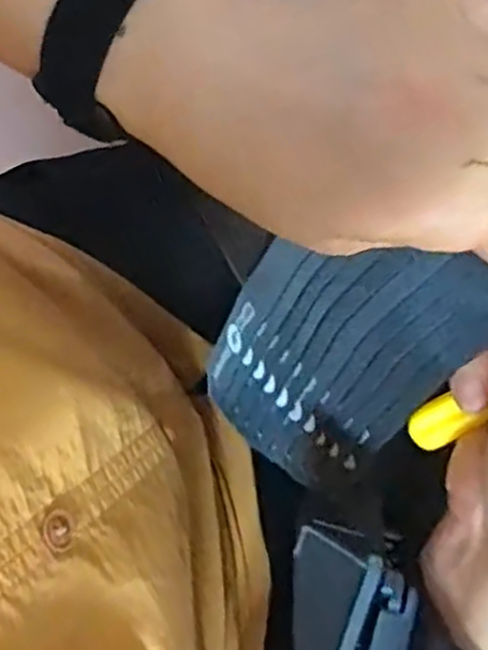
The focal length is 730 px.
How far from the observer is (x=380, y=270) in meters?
0.282

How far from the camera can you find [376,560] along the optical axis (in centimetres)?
26.6

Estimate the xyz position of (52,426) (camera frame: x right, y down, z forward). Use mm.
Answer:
(-67, 32, 267)

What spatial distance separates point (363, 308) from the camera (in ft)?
0.952

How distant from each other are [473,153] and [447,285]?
0.097 metres

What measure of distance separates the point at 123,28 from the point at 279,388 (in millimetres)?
186

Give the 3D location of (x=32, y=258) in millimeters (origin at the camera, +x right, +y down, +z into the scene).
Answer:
(-111, -37, 385)

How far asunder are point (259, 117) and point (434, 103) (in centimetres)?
4.8

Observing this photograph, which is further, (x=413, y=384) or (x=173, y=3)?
(x=413, y=384)

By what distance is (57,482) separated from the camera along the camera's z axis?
0.894ft

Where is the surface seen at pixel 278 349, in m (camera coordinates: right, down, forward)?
(0.015, 0.008, 0.331)

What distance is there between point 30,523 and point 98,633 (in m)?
0.040

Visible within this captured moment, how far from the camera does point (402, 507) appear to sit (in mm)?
319

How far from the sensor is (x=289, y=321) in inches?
12.56

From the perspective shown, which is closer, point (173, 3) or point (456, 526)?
point (173, 3)

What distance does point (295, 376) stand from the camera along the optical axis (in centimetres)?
33.0

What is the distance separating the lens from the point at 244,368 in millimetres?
353

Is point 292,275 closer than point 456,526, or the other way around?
point 456,526

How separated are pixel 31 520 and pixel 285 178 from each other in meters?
0.147

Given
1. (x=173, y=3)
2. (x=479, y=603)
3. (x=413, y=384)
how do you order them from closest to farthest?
1. (x=173, y=3)
2. (x=479, y=603)
3. (x=413, y=384)

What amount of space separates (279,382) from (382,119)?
6.98 inches

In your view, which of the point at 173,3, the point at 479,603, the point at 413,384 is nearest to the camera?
the point at 173,3

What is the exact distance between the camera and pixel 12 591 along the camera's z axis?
251 mm
